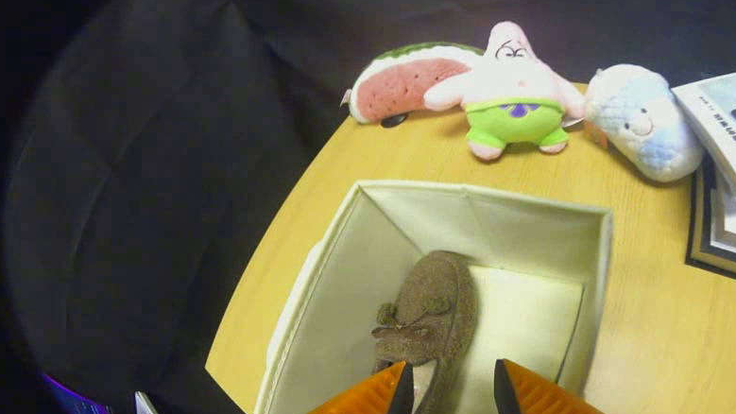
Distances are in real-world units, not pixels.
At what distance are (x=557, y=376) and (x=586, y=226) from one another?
17.7cm

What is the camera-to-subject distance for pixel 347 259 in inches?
9.80

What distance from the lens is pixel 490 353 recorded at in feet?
0.829

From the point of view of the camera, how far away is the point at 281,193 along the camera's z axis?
39.35 inches

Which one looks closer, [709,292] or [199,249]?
[709,292]

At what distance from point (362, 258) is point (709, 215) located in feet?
1.155

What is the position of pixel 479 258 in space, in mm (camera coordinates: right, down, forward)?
(110, 59, 291)

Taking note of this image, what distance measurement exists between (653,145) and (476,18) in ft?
1.492

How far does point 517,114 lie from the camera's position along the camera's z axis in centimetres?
32.7

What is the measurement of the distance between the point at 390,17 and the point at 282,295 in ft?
2.215

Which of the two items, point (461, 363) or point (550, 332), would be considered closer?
point (550, 332)

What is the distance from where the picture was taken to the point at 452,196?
0.211m

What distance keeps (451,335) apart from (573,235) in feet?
0.457

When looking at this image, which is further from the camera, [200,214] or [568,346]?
[200,214]

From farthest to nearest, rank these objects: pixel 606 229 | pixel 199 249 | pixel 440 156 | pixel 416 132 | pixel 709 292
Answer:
pixel 199 249 > pixel 416 132 > pixel 440 156 > pixel 709 292 > pixel 606 229

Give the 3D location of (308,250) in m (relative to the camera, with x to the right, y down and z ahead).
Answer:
(-0.101, 0.080, 0.505)

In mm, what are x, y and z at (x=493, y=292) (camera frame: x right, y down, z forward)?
(127, 101, 288)

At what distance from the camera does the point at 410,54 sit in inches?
18.63

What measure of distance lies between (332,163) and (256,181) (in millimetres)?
420

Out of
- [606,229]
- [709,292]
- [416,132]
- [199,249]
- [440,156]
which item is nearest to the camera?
[606,229]

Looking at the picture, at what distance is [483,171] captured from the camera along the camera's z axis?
409mm

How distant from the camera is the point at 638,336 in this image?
185 mm

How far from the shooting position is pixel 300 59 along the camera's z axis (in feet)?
2.748
